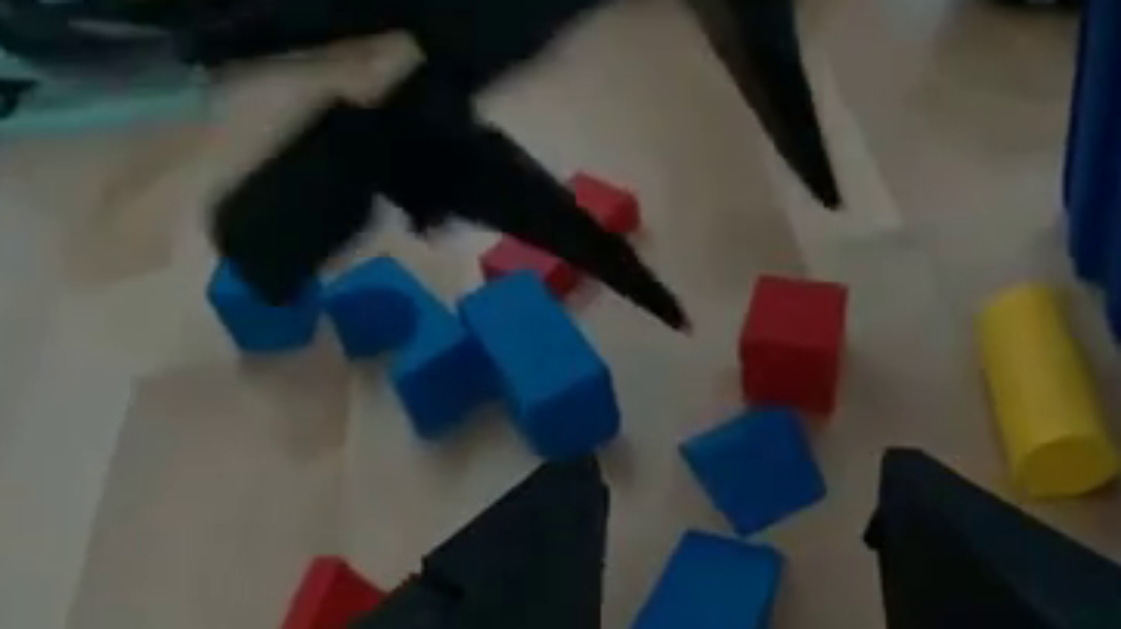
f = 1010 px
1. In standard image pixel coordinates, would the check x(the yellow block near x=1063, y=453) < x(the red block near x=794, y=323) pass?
no
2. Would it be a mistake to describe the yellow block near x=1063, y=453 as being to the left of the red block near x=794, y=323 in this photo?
yes
